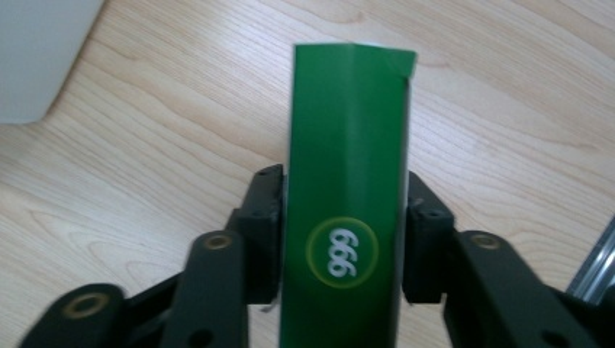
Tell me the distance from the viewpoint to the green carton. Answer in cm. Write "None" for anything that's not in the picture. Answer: Approximately 7.9 cm.
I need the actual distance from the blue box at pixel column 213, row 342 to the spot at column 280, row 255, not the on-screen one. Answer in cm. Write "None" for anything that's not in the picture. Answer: None
